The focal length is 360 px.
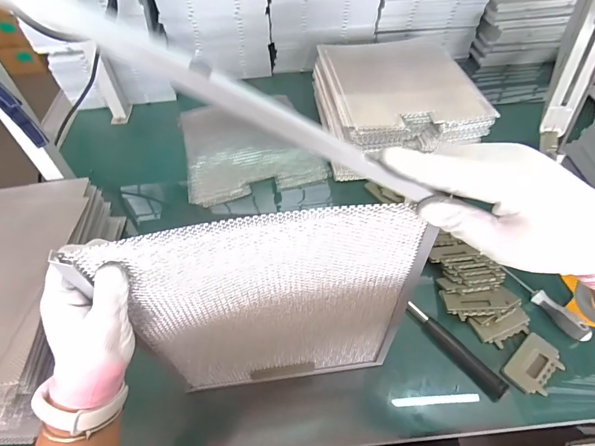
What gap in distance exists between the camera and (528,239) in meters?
0.240

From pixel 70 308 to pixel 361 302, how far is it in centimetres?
26.1

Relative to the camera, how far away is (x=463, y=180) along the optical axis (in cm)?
22.4

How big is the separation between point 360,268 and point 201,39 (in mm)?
810

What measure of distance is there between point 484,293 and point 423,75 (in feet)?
1.515

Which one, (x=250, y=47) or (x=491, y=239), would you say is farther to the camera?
(x=250, y=47)

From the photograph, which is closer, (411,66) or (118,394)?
(118,394)

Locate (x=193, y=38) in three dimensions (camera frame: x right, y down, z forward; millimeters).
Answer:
(-255, -454, 893)

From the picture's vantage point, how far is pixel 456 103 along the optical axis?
70.7 cm

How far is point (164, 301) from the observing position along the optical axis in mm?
320

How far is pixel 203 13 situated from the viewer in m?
0.854

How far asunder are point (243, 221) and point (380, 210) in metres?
0.103

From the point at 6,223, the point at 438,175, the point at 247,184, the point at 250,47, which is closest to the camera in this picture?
the point at 438,175

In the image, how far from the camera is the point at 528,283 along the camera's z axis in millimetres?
569

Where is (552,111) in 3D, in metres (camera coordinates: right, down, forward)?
(0.217, -0.095, 0.309)

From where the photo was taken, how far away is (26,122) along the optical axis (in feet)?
1.735

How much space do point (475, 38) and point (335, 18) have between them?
1.311ft

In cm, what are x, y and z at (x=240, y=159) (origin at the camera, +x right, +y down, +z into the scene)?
(-12.2, -13.5, 77.5)

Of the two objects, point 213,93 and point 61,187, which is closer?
point 61,187

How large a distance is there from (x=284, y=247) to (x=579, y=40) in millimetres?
277

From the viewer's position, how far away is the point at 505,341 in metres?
0.537

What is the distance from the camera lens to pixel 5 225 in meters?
0.573

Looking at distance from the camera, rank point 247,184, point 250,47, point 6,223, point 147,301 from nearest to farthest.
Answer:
point 147,301, point 6,223, point 247,184, point 250,47
